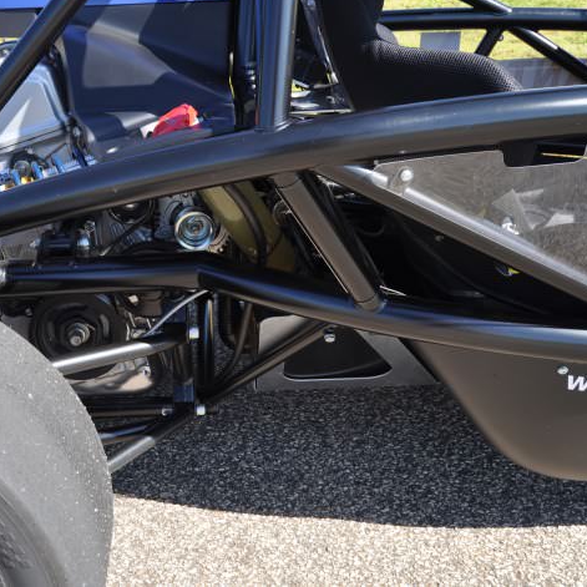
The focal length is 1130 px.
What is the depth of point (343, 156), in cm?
162.8
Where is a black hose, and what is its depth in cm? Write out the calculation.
Position in the image: (259, 259)
Endpoints: (227, 377), (242, 192)
Span in the image = sqrt((242 - 227)**2 + (377 - 192)**2) = 186 px
True span ~ 31.7 cm
Distance from the camera = focal length * true span / span in the image = 1130 * 31.7 / 186 = 192.6 cm
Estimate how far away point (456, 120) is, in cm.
160.4
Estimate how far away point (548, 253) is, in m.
1.73
